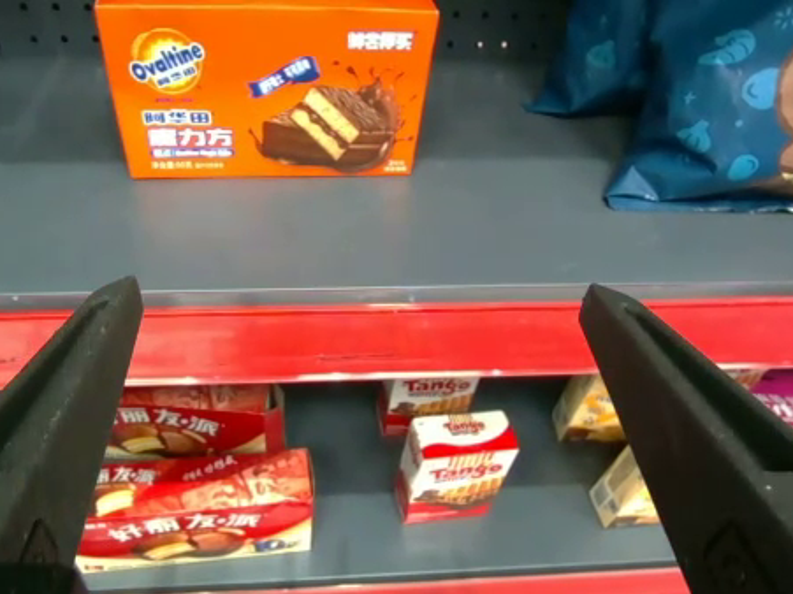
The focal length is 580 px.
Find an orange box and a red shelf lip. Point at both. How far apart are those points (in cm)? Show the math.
Orange box: at (266, 86), depth ≈ 30.1 cm
Red shelf lip: at (282, 343), depth ≈ 28.5 cm
Gap across the image ≈ 13.3 cm
Depth gap = 30.1 - 28.5 = 1.6 cm
Total distance = √(gap across the image² + depth gap²) = √(13.3² + 1.6²) = 13.4 cm
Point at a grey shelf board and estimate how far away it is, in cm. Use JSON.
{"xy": [540, 535], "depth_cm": 61.6}
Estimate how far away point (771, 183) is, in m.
0.316
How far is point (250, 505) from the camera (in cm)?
50.3
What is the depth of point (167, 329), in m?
0.273
